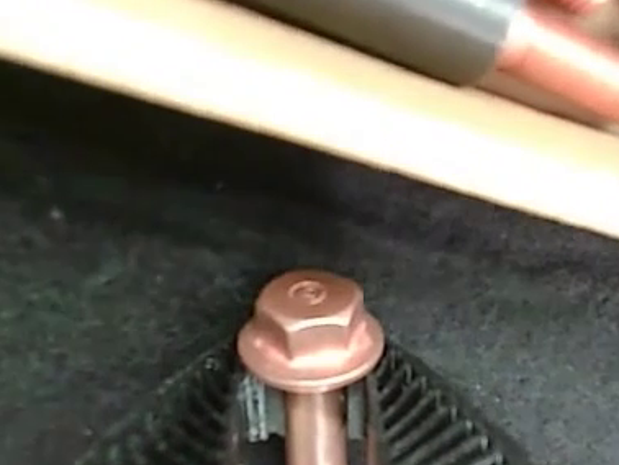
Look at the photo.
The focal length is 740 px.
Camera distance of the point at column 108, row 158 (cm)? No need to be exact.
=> 11 cm
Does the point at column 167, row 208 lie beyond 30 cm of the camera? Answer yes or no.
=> no
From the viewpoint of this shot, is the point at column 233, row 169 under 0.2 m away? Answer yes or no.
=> yes
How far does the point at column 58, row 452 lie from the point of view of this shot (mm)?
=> 119 mm
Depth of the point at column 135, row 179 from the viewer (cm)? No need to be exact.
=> 11 cm
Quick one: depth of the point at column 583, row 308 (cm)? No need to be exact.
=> 12 cm
